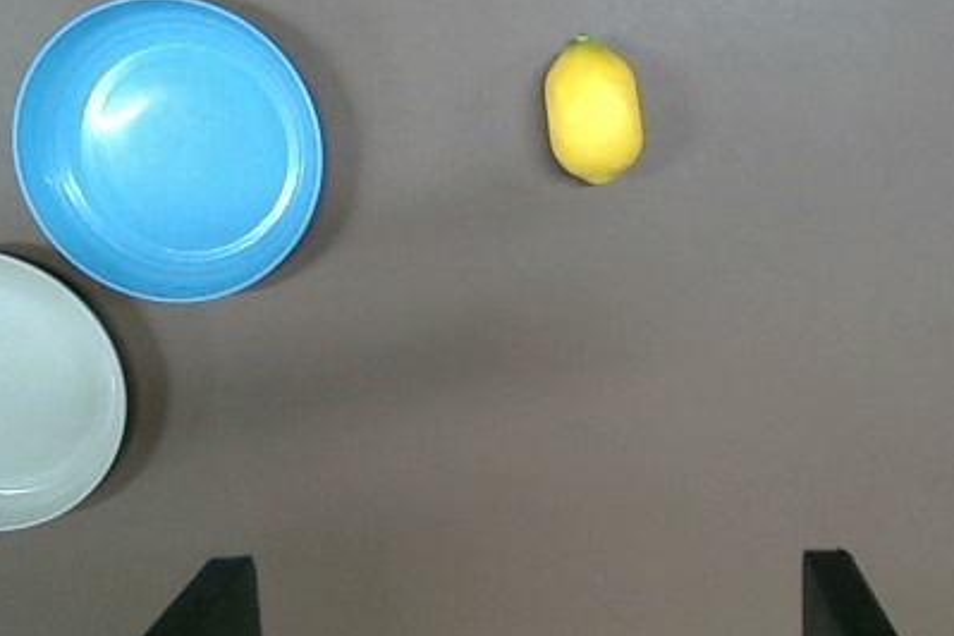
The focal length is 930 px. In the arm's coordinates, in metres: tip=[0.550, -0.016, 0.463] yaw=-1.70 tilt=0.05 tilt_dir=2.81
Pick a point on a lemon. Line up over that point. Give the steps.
Lemon: pixel (591, 82)
Spot straight below the gripper: (577, 202)
Error right in the picture ~ 0.011 m
Error up in the picture ~ 0.081 m
Picture right, in the arm's axes = (cos(yaw), sin(yaw)) = (cos(-1.70), sin(-1.70)) = (-0.129, -0.992)
Picture up, in the arm's axes = (-sin(yaw), cos(yaw)) = (0.992, -0.129)
Move = error right * picture right + error up * picture up = 0.011 * (-0.129, -0.992) + 0.081 * (0.992, -0.129) = (0.079, -0.021) m
Target = tip + move = (0.550, -0.016) + (0.079, -0.021) = (0.629, -0.037) m
Length of the move = sqrt(0.079**2 + (-0.021)**2) = 0.082 m
Already lined up (within 0.02 m)? 0.082 >= 0.02, so no
